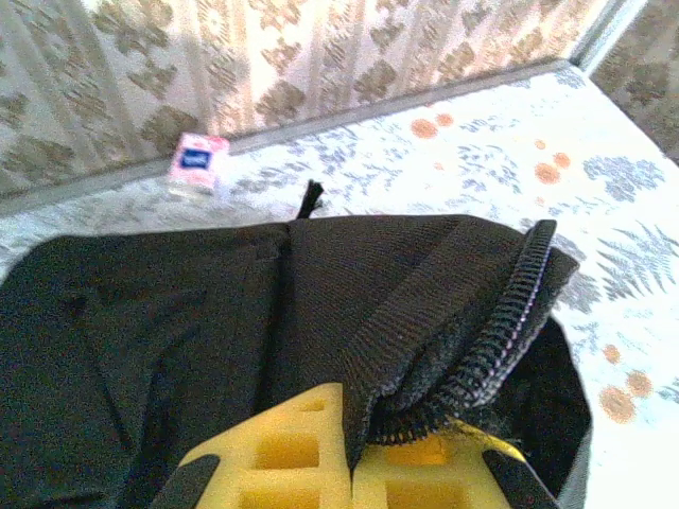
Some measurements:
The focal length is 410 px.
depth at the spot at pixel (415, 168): 21.4 in
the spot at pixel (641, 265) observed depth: 20.3 in
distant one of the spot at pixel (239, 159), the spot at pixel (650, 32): the spot at pixel (650, 32)
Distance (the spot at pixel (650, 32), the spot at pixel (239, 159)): 26.3 in
